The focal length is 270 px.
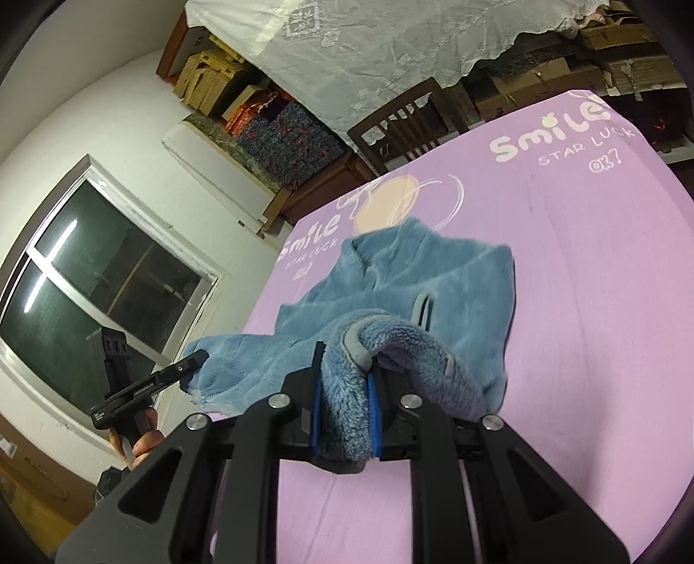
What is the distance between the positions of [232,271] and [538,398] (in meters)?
1.431

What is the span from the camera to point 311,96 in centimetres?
87.4

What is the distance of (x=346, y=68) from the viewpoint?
74.1 centimetres

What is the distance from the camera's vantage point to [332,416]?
8.5cm

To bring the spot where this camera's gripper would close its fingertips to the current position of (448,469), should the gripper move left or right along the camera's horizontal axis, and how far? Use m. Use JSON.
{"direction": "right", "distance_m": 0.024}

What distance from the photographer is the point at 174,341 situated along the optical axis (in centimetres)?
115.3

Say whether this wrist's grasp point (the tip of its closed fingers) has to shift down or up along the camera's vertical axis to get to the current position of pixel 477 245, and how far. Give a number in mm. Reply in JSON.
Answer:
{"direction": "up", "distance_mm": 79}

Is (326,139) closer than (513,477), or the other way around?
(513,477)

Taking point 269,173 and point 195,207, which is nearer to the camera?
point 195,207

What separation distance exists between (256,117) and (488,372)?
154.3cm

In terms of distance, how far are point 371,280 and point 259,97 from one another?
1.481 m

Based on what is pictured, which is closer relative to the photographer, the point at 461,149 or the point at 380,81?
the point at 461,149

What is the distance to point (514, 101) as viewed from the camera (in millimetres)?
664

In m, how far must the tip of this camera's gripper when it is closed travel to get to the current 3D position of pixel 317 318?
0.252

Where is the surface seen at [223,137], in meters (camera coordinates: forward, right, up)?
(1.317, -0.723, 0.884)

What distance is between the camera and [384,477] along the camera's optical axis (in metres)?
0.199

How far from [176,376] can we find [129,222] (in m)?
1.287

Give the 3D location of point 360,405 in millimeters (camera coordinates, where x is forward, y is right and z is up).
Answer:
(85, 6, -42)

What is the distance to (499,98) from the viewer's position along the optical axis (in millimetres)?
696

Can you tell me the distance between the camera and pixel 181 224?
3.850 ft

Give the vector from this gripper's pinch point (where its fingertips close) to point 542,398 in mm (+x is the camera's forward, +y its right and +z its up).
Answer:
(22, 155, -53)

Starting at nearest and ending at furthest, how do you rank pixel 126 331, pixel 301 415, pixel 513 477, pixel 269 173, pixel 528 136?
pixel 513 477
pixel 301 415
pixel 528 136
pixel 126 331
pixel 269 173

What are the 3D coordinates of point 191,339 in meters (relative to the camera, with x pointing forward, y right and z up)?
(1.180, -0.775, -0.284)

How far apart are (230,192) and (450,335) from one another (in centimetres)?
143.5

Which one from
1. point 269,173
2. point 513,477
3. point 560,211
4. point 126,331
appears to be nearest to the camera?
point 513,477

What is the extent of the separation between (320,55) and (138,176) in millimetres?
1059

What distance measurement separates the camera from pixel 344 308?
13.46 inches
